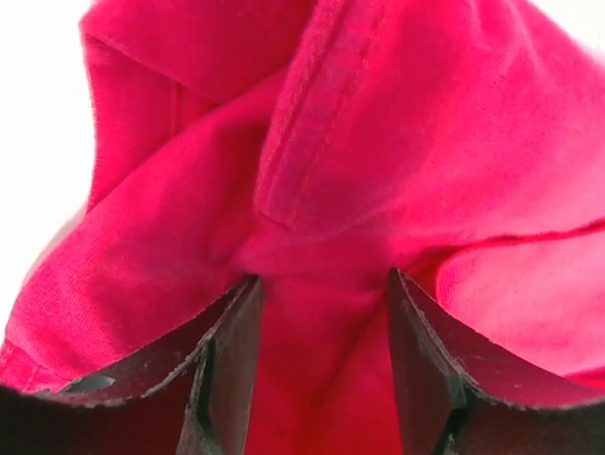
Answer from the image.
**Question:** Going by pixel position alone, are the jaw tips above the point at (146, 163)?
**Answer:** No

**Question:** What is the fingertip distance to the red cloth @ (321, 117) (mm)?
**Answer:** About 54 mm

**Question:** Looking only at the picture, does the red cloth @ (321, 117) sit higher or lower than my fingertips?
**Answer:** Higher

